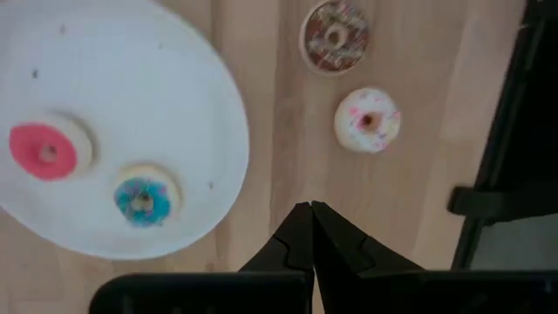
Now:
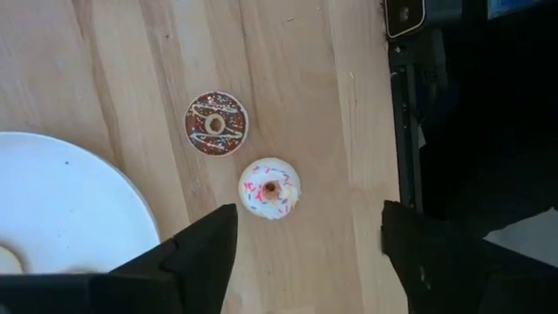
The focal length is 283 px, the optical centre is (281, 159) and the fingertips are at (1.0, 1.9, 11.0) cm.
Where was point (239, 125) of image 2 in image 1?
[360, 44]
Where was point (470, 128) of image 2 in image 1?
out of view
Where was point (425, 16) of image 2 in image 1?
out of view
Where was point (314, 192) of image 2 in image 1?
[404, 135]
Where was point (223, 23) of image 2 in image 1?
out of view
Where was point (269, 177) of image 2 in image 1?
[377, 107]
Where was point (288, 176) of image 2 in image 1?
[395, 110]
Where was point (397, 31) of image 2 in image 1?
out of view
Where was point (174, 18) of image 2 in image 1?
out of view
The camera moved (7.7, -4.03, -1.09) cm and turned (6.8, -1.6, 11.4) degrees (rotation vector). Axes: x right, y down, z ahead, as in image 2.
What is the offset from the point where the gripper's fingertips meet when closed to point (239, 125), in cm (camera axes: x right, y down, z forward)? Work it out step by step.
In image 1: (360, 44)
Lens distortion: small
Without the rotation = (360, 44) rotated by (-6.8, 1.6, -11.4) degrees = (345, 67)
Shift in x = 345 - 239 = 106 px
Pixels from centre = 345 - 281 = 64 px
Depth = (focal length × move right - pixels from centre × move ahead) / shift = (283 × 7.7 - 64 × (-1.09)) / 106 = (2179.1 - (-69.76)) / 106 = 2248.86 / 106 = 21.2 cm
Right of the camera = (x - centre x) × depth / focal length = (239 - 281) × 21.2 / 283 = -3.1 cm
Down from the camera = (y - centre y) × depth / focal length = (125 - 159) × 21.2 / 283 = -2.5 cm
From the fingertips = (right, down, depth) - fingertips = (-3.1, -2.5, 21.2) - (1.0, 1.9, 11.0) = (-4.1, -4.4, 10.2) cm
Between the fingers? no
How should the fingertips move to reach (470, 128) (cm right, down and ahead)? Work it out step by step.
In image 1: out of view, so can't triangulate
Depth by eye ≈ 24.1 cm
Right of the camera ≈ 16.3 cm
Down from the camera ≈ -2.7 cm
From the fingertips = (right, down, depth) - fingertips = (16.3, -2.7, 24.1) - (1.0, 1.9, 11.0) = (15.3, -4.6, 13.1) cm
Between the fingers? no
